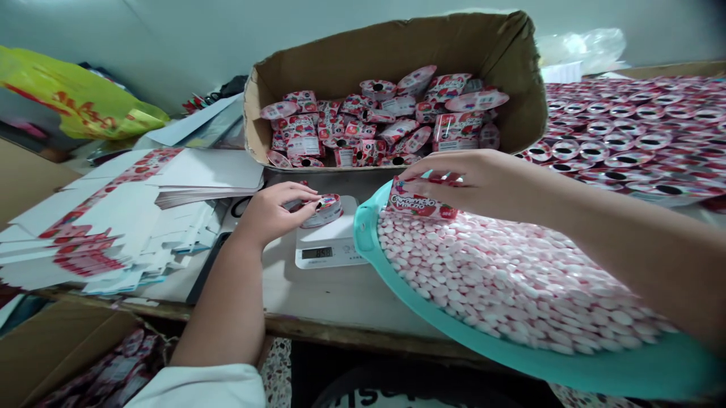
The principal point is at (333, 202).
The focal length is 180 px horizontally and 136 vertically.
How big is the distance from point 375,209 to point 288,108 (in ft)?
1.18

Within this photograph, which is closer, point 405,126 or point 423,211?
point 423,211

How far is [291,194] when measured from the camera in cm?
24.3

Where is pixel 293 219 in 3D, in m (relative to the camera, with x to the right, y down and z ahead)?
(-0.053, 0.030, 0.237)

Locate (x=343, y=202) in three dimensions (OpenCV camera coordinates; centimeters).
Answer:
(2.3, 0.0, 36.6)

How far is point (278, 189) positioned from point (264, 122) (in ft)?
1.10

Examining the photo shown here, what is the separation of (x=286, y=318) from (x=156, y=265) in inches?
9.90

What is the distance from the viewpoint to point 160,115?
0.86 m

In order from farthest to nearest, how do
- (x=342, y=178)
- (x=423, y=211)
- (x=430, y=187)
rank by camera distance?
1. (x=342, y=178)
2. (x=423, y=211)
3. (x=430, y=187)

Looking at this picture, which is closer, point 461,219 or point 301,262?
point 461,219

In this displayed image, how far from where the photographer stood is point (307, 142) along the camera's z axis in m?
0.44

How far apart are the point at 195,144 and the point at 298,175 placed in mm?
297

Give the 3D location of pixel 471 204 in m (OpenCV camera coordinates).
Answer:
(0.122, 0.002, 0.157)

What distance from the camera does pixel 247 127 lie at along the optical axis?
387 millimetres

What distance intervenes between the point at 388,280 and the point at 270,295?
20.9cm

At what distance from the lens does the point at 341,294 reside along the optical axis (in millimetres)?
278

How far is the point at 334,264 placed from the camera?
292mm

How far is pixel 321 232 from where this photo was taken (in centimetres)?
32.0

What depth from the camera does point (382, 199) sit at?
0.898 feet

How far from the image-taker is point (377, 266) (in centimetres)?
19.9

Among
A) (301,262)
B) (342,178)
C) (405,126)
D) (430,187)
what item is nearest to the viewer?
(430,187)

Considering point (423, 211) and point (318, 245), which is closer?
point (423, 211)

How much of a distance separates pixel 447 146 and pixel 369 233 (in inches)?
12.42
